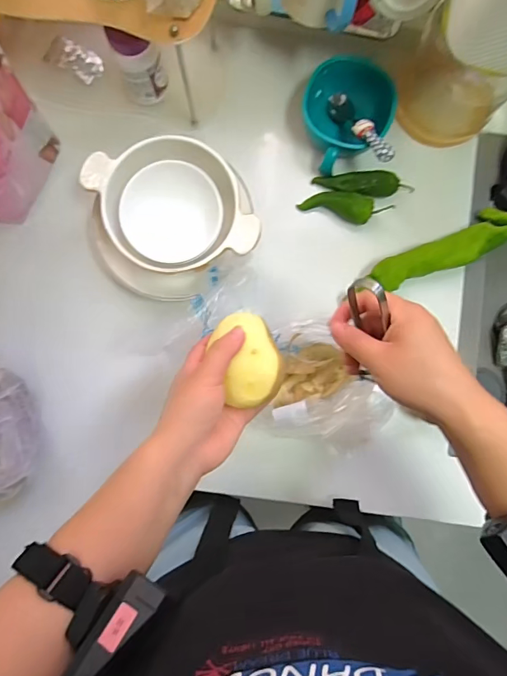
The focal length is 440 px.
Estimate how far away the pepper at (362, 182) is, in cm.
58.8
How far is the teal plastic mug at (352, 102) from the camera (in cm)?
57.7
